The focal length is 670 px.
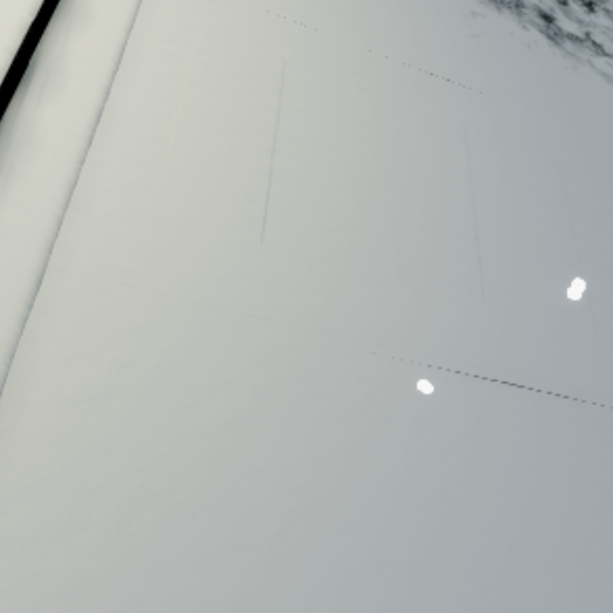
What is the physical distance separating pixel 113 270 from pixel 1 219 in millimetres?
515

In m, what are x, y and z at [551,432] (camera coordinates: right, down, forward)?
(1.40, 0.71, 3.61)

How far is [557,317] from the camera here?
14.0 ft

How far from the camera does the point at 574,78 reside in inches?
259

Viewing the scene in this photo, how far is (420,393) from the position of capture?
3.56m

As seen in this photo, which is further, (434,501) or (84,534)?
(434,501)

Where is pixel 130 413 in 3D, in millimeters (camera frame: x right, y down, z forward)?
(-766, 497, 3061)

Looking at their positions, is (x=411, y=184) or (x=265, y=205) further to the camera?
(x=411, y=184)

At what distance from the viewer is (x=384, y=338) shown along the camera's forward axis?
149 inches

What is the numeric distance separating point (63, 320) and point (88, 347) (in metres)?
0.18

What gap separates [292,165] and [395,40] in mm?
2067

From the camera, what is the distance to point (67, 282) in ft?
11.3

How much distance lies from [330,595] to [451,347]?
1.71 metres

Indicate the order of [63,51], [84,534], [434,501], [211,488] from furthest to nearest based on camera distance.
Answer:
[63,51], [434,501], [211,488], [84,534]

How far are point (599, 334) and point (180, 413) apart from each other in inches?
110

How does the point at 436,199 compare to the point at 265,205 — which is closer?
the point at 265,205

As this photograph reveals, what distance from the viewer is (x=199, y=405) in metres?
3.17

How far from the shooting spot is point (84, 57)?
4.47 m

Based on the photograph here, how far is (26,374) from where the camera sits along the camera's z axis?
3.08 metres

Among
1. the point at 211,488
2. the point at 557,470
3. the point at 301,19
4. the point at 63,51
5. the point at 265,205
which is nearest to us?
the point at 211,488

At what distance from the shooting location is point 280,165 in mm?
4473

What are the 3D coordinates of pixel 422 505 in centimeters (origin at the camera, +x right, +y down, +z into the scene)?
(56, 97, 308)

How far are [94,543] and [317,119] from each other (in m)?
3.26
